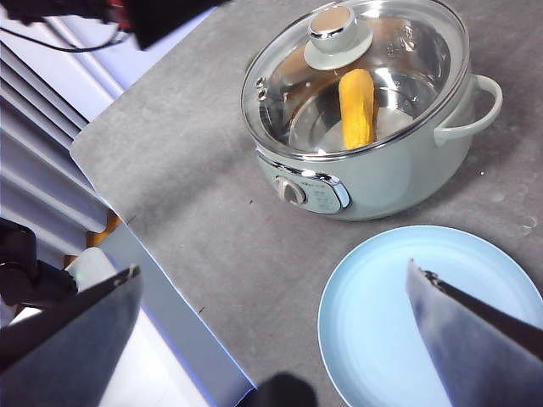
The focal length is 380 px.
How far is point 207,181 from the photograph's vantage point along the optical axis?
59.4cm

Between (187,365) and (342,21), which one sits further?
(187,365)

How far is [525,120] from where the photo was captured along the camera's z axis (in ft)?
1.46

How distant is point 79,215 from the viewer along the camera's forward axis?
166.8 centimetres

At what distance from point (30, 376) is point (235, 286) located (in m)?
0.41

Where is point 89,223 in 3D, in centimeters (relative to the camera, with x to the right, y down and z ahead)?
(-85.2, 9.6, 173.6)

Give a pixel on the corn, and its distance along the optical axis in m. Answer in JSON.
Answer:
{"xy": [356, 106], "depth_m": 0.444}

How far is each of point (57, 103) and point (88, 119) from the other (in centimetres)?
12.4

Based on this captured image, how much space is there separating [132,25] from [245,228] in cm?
28.6

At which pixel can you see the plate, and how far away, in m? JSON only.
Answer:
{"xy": [373, 309], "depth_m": 0.394}

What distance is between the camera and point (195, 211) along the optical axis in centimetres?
56.9

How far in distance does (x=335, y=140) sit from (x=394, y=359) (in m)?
0.27

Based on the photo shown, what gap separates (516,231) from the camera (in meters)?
0.39

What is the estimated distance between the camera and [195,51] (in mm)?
817

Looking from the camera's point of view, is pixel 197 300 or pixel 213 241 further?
pixel 213 241

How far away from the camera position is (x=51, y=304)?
49.0cm

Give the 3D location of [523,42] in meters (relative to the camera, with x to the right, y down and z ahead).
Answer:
(0.322, -0.210, 0.503)

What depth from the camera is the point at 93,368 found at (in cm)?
9.4

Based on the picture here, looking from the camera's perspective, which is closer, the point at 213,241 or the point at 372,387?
the point at 372,387
